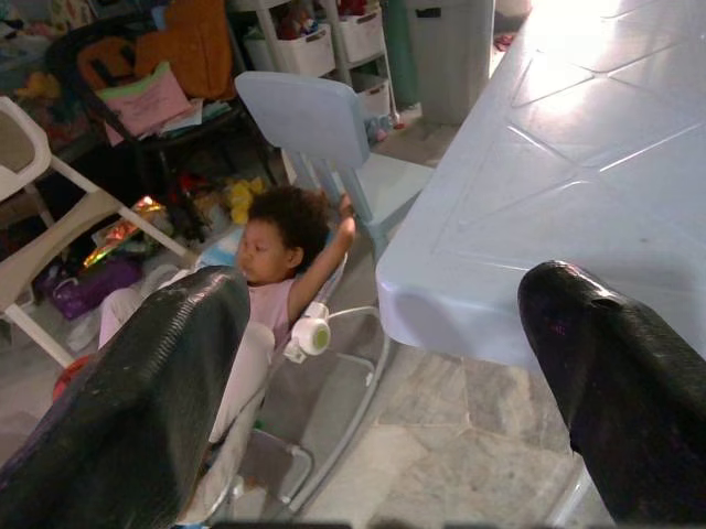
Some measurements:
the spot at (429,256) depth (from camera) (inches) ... 9
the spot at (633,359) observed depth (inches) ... 3
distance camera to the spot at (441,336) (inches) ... 9
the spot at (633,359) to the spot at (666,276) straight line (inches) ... 6
